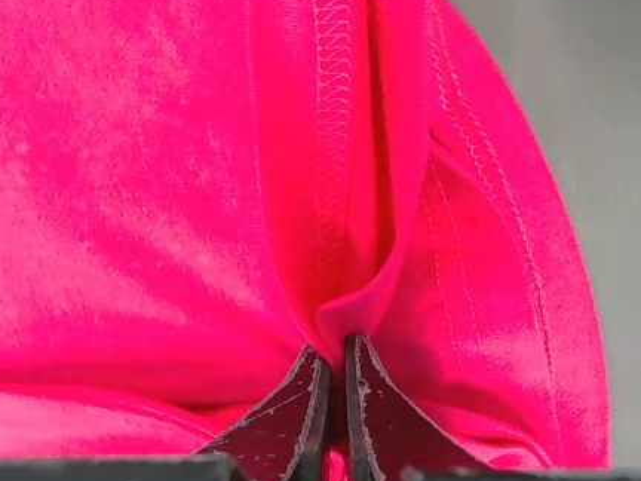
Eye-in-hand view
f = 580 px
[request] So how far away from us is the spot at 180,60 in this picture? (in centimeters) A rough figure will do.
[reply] 13 centimeters.
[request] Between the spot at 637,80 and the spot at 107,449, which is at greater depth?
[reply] The spot at 107,449.
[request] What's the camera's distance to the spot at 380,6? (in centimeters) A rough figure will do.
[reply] 12 centimeters.
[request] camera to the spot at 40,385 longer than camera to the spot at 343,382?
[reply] Yes.
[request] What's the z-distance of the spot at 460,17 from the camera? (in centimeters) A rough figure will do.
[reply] 13 centimeters.
